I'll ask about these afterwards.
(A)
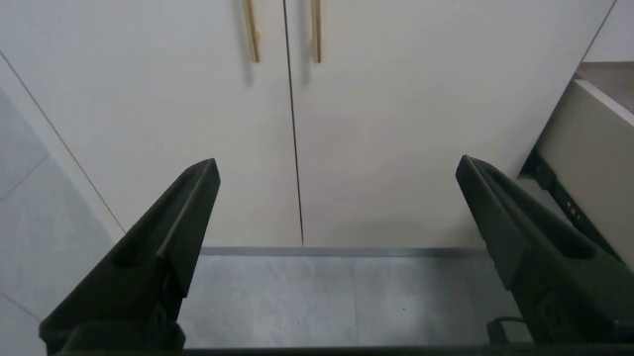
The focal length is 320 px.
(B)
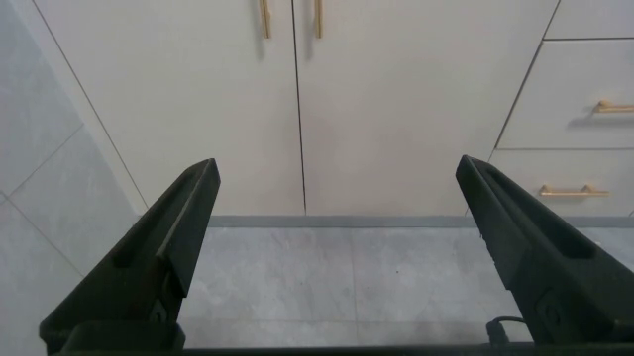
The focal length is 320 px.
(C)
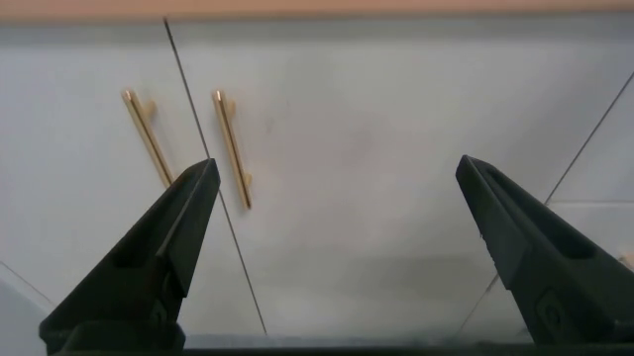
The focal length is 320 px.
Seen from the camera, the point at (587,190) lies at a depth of 0.34 m.
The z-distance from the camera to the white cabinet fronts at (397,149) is 0.30 m.
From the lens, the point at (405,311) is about 0.58 m away.
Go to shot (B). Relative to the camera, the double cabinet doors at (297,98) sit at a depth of 0.58 m.
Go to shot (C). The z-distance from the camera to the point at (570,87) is 0.25 m.
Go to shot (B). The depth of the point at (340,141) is 0.65 m.
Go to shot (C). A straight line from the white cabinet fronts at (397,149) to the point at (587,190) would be 0.22 m long.
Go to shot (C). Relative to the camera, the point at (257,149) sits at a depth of 0.31 m.
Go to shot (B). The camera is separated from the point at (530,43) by 0.50 m.
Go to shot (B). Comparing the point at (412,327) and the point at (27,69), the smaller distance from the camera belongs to the point at (27,69).
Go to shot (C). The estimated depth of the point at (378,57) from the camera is 0.24 m.
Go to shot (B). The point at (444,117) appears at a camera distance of 0.61 m.
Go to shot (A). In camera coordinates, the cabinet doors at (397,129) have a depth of 0.50 m.
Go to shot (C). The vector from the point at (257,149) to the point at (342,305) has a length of 0.38 m.
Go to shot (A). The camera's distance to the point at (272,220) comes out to 0.66 m.
